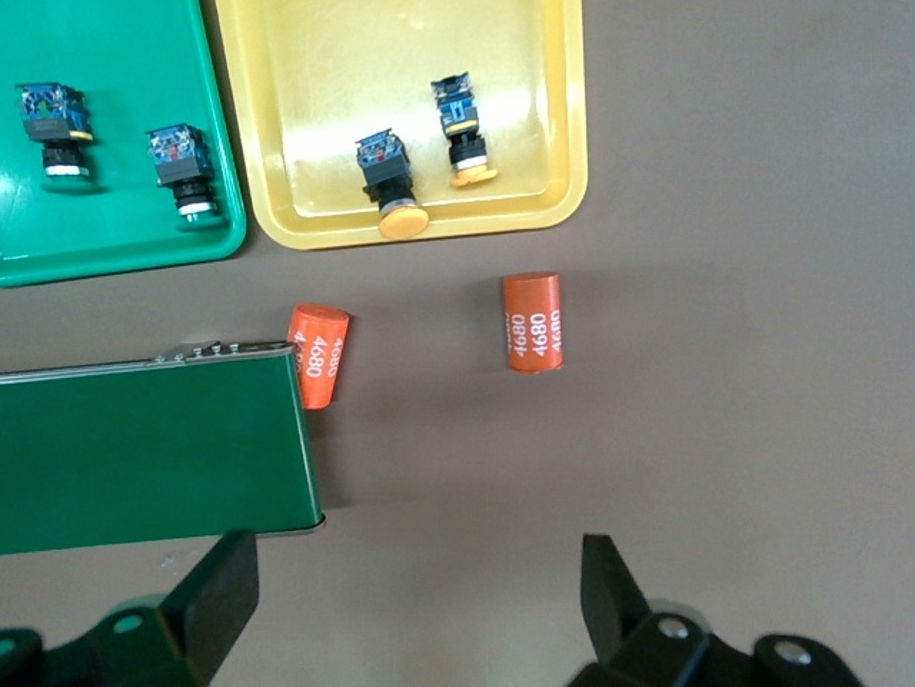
[request] What is the depth gap between the gripper fingertips and the tray @ (558,142), along the approach direction only? Use a full sentence.
[reply] Along the gripper's pointing direction, the tray @ (558,142) lies ahead of the fingertips by 0.300 meters.
[request] Before grasping the tray @ (558,142), should you move the gripper right?
[reply] yep
[request] up or down in the cam view to aim at the tray @ (558,142)
Use a full sentence.
[reply] From the wrist cam's viewpoint, getting the tool on the tray @ (558,142) means going up.
